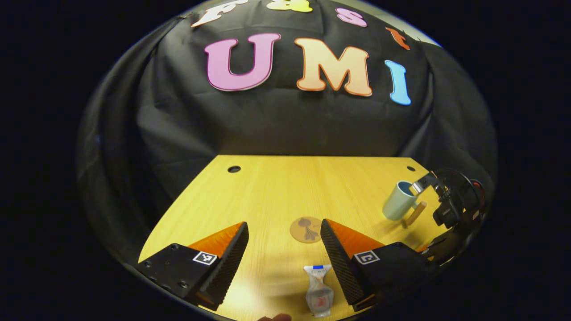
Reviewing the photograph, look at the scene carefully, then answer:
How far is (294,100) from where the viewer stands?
50.2cm

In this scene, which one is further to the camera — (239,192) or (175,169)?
(175,169)

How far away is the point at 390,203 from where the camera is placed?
0.274 metres

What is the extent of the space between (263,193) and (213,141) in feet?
1.206

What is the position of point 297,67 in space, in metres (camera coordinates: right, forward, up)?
(0.045, 0.424, 0.408)

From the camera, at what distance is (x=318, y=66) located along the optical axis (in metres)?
0.424

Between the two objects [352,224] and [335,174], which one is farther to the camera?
[335,174]

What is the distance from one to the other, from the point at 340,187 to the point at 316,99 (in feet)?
1.257

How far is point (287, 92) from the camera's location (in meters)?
0.483

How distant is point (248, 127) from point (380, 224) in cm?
58.2

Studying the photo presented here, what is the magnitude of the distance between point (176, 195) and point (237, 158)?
1.514 ft

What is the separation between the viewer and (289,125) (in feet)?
1.840

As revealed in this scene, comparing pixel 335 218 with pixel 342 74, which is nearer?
pixel 335 218

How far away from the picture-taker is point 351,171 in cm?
52.1

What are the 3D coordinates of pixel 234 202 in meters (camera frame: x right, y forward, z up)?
(-0.137, 0.353, -0.123)

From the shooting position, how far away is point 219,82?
1.394 feet

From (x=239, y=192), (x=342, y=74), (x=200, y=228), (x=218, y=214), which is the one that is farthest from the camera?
(x=342, y=74)

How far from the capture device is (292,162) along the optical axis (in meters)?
0.590

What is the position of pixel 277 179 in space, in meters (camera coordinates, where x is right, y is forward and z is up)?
(-0.026, 0.472, -0.063)

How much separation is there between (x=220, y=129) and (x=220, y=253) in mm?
566

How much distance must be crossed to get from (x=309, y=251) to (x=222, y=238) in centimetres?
20.1

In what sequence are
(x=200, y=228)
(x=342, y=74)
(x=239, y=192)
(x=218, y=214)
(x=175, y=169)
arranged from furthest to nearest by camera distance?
(x=175, y=169), (x=342, y=74), (x=239, y=192), (x=218, y=214), (x=200, y=228)

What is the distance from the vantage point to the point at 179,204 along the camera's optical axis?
1.002ft
